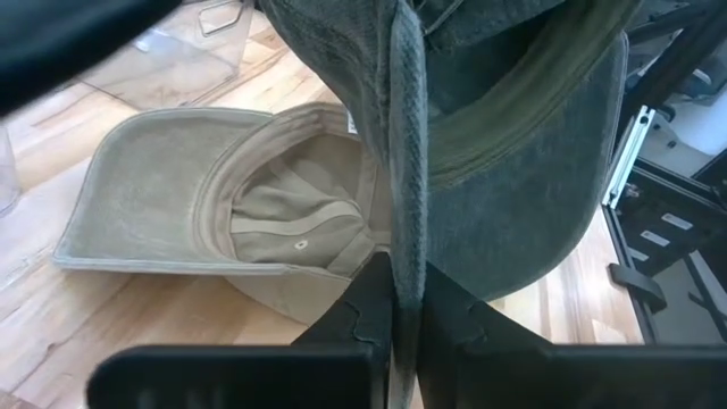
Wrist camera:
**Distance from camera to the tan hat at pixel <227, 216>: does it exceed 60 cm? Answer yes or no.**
No

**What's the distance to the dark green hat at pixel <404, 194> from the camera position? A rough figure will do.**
About 8 cm.

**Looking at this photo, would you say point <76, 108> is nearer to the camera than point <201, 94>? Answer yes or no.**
Yes

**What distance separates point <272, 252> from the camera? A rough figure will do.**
I'd estimate 23 cm.

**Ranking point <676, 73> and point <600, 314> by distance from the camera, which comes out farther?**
Point <676, 73> is further.

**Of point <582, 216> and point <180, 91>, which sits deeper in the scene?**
The farther one is point <180, 91>.

